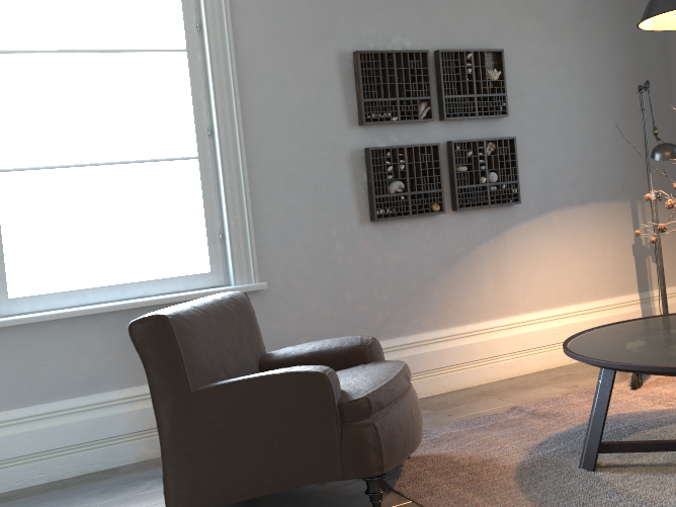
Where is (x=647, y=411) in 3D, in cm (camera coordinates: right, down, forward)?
(143, 73, 411)

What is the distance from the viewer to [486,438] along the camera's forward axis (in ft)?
13.0

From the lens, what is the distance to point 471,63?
528 centimetres

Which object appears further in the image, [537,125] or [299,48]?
[537,125]

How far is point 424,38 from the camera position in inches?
205

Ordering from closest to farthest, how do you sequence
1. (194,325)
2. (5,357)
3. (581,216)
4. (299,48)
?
(194,325)
(5,357)
(299,48)
(581,216)

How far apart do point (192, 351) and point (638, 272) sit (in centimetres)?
359

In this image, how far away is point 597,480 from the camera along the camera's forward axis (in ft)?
10.7

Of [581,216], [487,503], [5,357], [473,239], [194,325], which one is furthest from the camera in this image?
[581,216]

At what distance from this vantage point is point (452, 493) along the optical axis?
3.34 meters

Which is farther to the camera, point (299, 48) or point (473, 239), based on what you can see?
point (473, 239)

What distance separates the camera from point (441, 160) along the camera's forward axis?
5256mm

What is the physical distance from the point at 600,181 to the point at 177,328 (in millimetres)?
3431

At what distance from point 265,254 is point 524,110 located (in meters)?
1.93

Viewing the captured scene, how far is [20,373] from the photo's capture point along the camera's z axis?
427 centimetres

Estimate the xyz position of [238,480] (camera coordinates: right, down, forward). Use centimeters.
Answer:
(-35, 81, 328)

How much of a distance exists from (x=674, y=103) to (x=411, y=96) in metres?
2.14

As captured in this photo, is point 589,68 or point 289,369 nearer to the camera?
point 289,369

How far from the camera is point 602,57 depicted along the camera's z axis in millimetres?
5799

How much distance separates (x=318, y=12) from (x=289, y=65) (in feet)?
1.16

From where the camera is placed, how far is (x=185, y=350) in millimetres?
3340

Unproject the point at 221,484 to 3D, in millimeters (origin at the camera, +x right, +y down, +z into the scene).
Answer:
(-417, 826, 3296)

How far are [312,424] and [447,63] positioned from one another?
9.00ft
